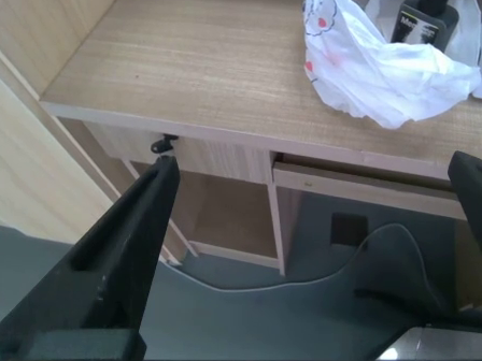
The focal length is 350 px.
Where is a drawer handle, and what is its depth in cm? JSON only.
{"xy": [161, 146], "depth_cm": 49.4}
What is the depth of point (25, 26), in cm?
44.2
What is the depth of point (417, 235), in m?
1.119
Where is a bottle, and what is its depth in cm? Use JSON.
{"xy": [426, 18], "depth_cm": 40.0}
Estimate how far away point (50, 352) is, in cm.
6.4
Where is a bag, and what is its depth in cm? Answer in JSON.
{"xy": [395, 83], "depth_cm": 33.9}
